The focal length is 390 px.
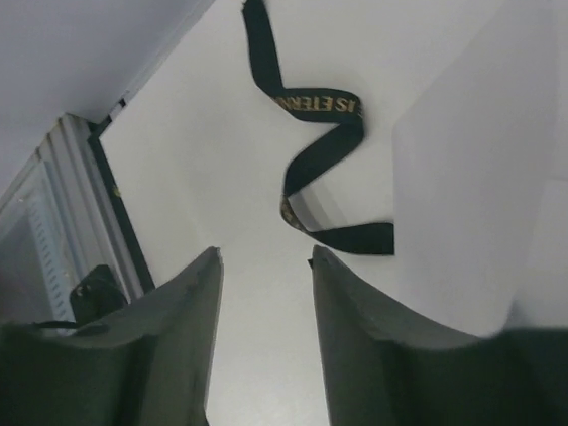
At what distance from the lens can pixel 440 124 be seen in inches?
10.11

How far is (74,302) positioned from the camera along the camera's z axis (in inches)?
16.81

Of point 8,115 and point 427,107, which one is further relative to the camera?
point 8,115

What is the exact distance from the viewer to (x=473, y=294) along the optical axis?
239 mm

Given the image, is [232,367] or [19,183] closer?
[232,367]

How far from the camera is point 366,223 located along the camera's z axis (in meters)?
0.276

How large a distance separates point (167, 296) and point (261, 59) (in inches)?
11.04

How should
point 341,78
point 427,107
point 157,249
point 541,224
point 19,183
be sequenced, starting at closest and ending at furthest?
1. point 541,224
2. point 427,107
3. point 341,78
4. point 157,249
5. point 19,183

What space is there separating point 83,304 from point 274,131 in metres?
0.283

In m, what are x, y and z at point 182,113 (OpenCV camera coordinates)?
(-0.099, -0.097, 0.378)

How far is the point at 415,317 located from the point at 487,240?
179 mm

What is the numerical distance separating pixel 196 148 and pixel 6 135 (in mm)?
301

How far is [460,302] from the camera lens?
0.794 ft

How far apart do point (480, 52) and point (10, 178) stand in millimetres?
592

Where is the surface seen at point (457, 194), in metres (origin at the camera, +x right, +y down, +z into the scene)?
(0.107, -0.012, 0.247)

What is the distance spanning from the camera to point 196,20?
0.381 metres

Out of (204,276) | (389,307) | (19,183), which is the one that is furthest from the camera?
(19,183)

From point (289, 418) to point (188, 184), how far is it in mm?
216

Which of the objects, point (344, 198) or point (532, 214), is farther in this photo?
point (344, 198)

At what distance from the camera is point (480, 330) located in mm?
235

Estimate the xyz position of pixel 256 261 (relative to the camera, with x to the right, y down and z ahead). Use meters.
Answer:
(-0.023, 0.040, 0.322)

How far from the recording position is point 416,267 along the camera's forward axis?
25.7 cm

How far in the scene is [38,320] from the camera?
0.475 metres
